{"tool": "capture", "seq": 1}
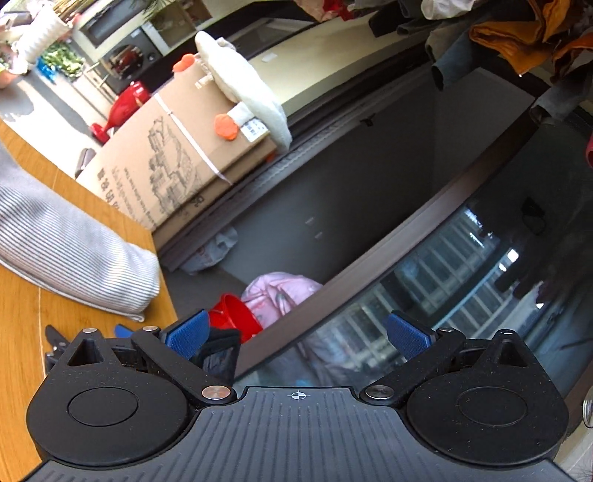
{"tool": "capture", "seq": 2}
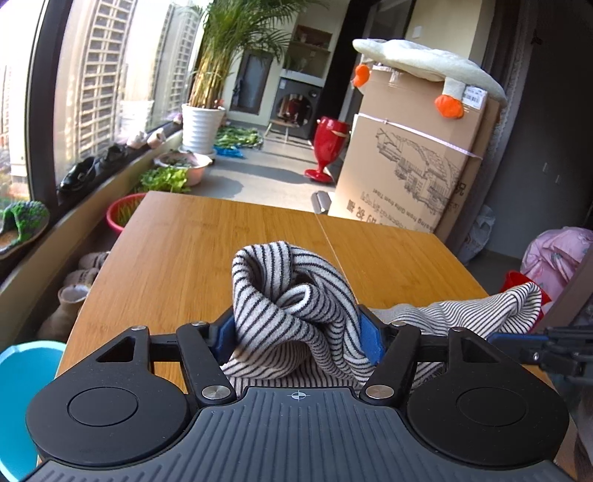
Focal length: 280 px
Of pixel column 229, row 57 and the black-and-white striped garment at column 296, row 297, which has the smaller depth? The black-and-white striped garment at column 296, row 297
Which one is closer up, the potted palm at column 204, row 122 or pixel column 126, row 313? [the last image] Pixel column 126, row 313
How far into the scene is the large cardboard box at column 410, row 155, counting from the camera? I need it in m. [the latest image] 0.81 m
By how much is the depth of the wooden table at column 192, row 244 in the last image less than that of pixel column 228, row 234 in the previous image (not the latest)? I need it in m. 1.52 m
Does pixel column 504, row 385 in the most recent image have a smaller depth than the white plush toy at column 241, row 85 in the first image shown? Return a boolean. True
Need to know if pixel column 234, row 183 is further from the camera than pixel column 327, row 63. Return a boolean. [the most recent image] False
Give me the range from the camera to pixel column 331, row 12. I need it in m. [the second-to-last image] 1.17 m
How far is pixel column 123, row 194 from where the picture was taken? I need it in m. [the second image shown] 1.13 m
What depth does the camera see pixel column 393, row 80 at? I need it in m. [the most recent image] 0.81 m
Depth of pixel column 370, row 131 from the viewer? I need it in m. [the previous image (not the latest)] 1.87 m
